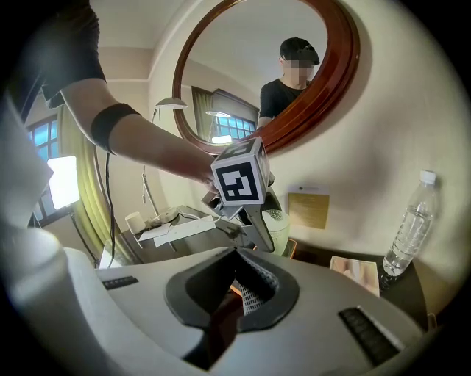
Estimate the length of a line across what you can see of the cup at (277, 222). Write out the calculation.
Real span ~ 8.9 cm
Endpoints: (273, 209), (285, 247)
Apparent span = sqrt((285 - 273)**2 + (247 - 209)**2) = 40 px
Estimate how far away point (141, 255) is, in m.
0.296
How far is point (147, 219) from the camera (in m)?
0.522
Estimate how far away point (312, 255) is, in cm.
22.6
